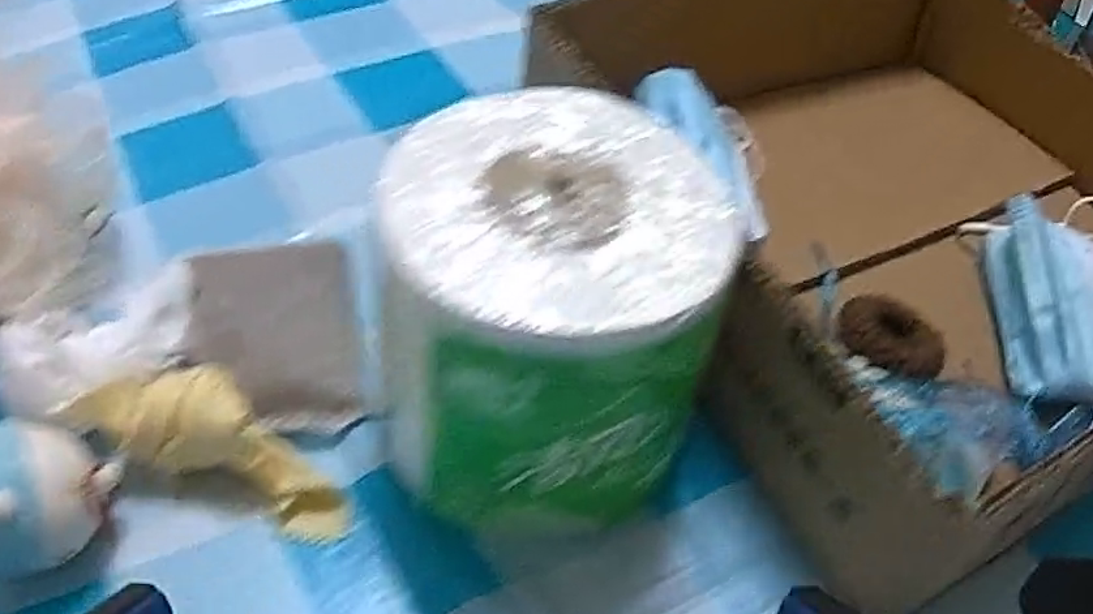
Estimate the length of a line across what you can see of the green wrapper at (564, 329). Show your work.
Physical size ≈ 13.3 cm
Edge pixels: (555, 86), (572, 530)
Size in pixels = √((572 − 555)² + (530 − 86)²) = 444 px
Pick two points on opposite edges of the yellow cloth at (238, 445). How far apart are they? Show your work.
Physical size ≈ 8.2 cm
Edge pixels: (106, 384), (342, 493)
Size in pixels = √((342 − 106)² + (493 − 384)²) = 260 px
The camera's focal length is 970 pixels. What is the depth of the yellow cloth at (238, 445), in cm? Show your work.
Depth = focal length × physical size / size in pixels = 970 × 8.2 / 260 = 30.6 cm
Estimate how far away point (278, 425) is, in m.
0.315
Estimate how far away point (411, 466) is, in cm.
29.6
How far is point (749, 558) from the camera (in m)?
0.296
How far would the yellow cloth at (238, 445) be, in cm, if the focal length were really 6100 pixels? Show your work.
Depth = focal length × physical size / size in pixels = 6100 × 8.2 / 260 = 192.4 cm
